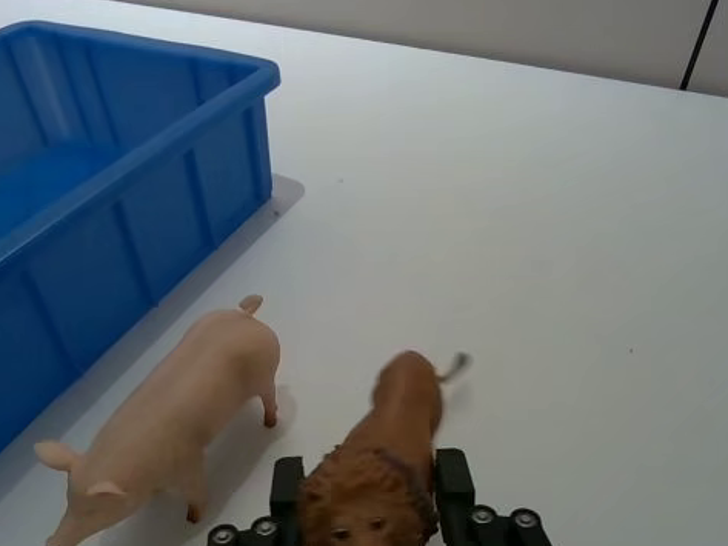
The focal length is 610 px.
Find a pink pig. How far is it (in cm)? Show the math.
Location: (148, 451)
Endpoints: (57, 527), (279, 357)
Apparent size = √((279 - 57)² + (527 - 357)²) = 280 px
Physical size ≈ 8.4 cm
Depth = focal length · physical size / apparent size = 610 · 8.4 / 280 = 18.3 cm
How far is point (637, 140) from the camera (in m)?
0.382
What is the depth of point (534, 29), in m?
0.465
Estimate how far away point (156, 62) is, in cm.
32.4
